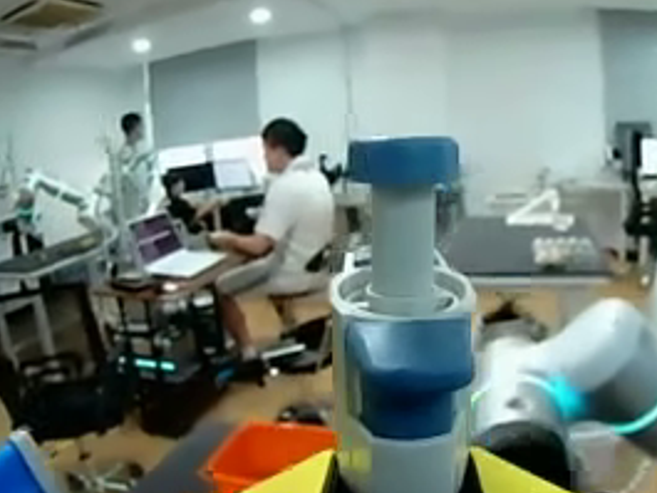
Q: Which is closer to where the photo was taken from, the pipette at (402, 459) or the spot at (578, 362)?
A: pipette at (402, 459)
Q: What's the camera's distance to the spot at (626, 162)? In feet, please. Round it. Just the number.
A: 15
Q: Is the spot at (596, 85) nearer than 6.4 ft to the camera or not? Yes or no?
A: no
